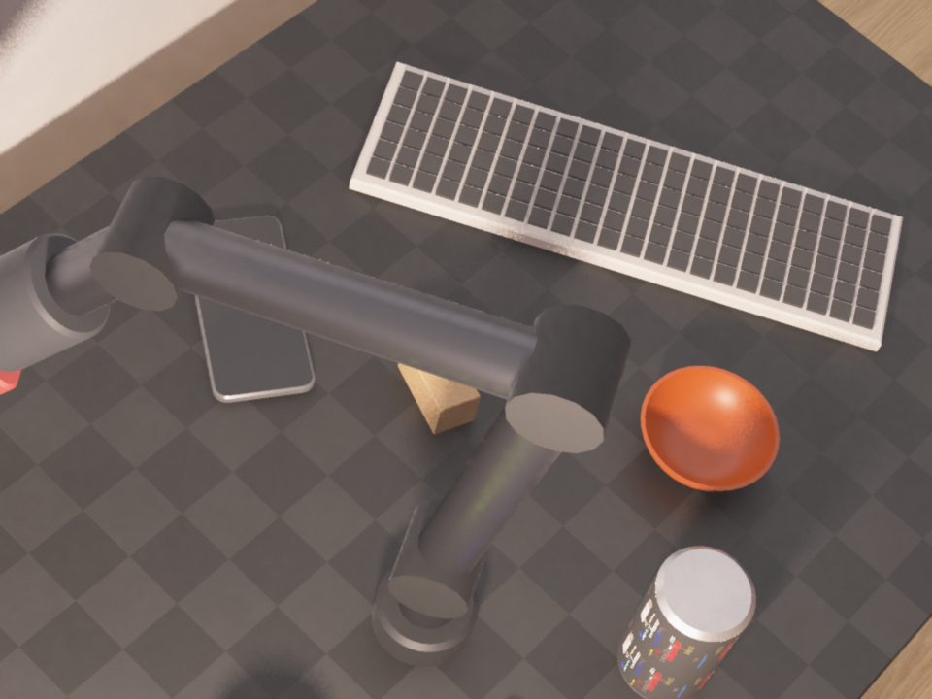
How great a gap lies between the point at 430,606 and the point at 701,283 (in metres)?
0.40

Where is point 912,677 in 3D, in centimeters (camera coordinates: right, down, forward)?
(48.1, 35.3, 194.7)

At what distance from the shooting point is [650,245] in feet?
4.66

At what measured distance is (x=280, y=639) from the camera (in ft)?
4.02

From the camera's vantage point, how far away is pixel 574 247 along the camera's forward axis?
4.639ft

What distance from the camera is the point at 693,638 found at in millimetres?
1141

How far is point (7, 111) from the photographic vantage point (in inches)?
55.39

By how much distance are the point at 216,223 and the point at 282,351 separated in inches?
4.85

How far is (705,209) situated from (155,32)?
47.5 centimetres

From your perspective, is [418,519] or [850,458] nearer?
[418,519]

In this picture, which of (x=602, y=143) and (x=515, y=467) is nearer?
(x=515, y=467)

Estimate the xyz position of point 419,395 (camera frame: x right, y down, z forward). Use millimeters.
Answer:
(-34, 34, 1325)

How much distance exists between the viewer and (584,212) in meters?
1.43

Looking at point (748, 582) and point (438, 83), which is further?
point (438, 83)

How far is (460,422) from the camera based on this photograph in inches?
52.27

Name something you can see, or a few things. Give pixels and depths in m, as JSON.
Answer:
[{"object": "bowl", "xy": [710, 428], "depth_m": 1.357}]

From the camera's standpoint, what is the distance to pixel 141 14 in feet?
4.79

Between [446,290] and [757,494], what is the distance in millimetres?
282
